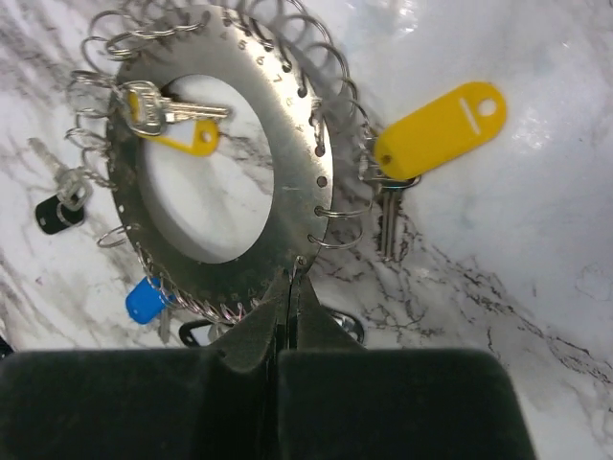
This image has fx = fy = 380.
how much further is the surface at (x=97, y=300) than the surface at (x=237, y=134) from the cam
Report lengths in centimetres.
8.6 centimeters, approximately.
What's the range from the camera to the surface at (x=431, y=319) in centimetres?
Around 16.9 centimeters.
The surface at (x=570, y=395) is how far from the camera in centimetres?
Roughly 15.6 centimeters from the viewpoint.
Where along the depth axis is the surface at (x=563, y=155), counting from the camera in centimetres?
The camera is 12.9 centimeters from the surface at (x=563, y=155).
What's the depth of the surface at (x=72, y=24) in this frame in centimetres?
Roughly 19.0 centimeters.
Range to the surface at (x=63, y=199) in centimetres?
About 23.3 centimeters from the camera.
